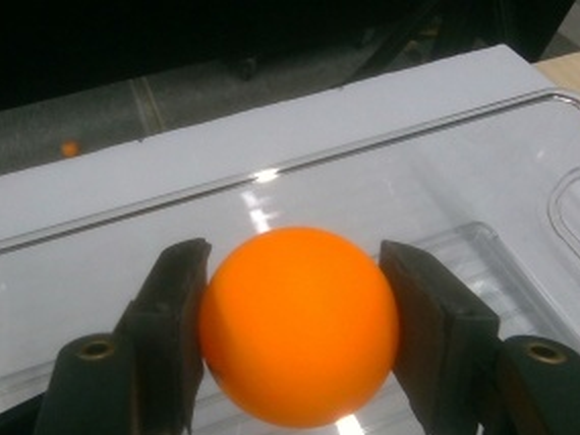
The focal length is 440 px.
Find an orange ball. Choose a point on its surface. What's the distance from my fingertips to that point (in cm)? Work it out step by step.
Where the fingertips would meet: at (286, 269), depth ≈ 11.2 cm
Orange ball: at (271, 344), depth ≈ 7.5 cm
Ahead = object depth − fingertip depth = 7.5 − 11.2 = -3.7 cm
Right of the fingertips ≈ -0.5 cm
Down from the fingertips ≈ 1.1 cm
Total distance = √(ahead² + right² + down²) = √((-3.7)² + (-0.5)² + 1.1²) = 3.9 cm
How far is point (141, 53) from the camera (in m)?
1.159
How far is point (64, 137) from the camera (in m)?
1.197
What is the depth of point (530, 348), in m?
0.066
